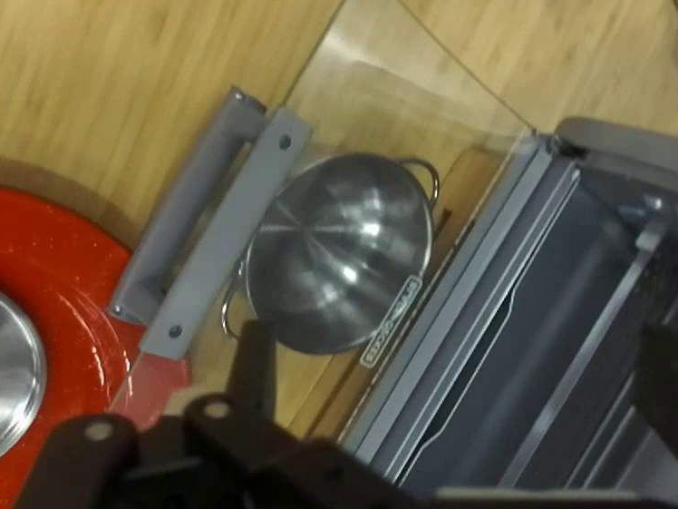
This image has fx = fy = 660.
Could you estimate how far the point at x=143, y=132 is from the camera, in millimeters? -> 364 millimeters
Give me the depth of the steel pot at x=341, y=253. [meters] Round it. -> 0.42 meters
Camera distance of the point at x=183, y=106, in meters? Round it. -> 0.37 meters
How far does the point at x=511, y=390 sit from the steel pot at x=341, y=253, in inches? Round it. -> 7 inches
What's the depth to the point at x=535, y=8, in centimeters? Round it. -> 48 centimeters
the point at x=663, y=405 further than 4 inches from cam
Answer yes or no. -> yes
